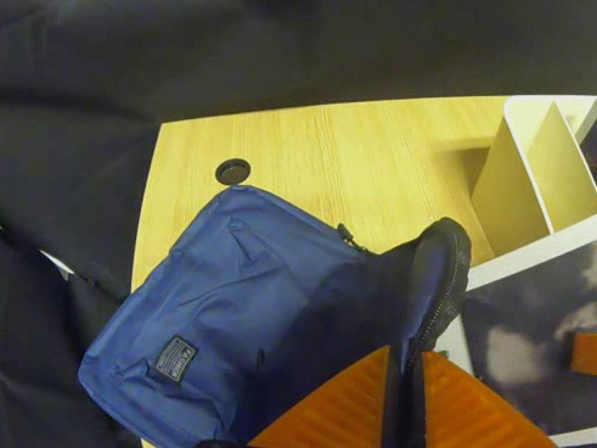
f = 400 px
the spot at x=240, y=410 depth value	315 mm
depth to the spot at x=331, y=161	614 mm
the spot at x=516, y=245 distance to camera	429 mm
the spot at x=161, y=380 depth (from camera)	320 mm
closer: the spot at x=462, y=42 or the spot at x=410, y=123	The spot at x=462, y=42
